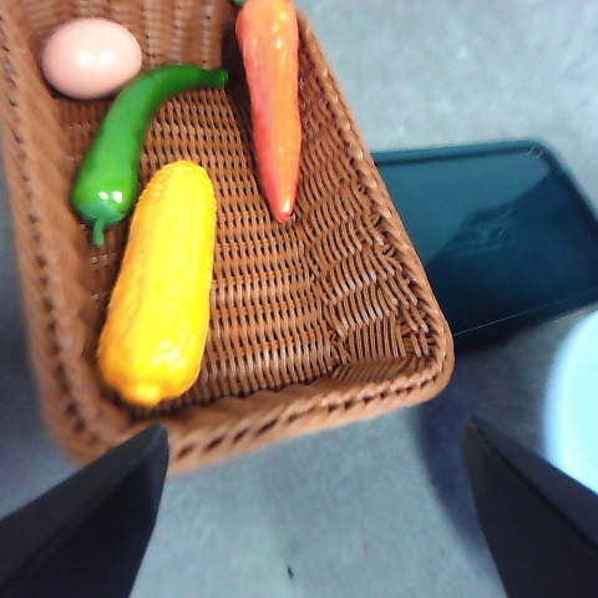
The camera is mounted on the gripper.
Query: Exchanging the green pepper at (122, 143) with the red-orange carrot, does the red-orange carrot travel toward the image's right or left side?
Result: Left
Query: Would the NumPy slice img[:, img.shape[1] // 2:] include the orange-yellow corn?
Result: No
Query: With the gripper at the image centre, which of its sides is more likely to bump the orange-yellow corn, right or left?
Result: Left
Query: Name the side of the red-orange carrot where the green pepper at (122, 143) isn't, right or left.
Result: Right
